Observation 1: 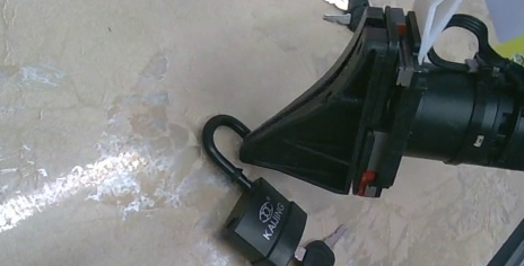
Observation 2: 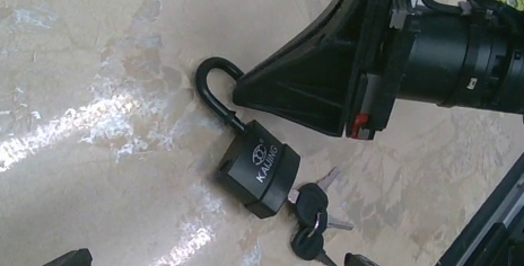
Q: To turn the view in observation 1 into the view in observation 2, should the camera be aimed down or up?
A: Down
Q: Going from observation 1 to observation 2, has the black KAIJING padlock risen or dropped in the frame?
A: Risen
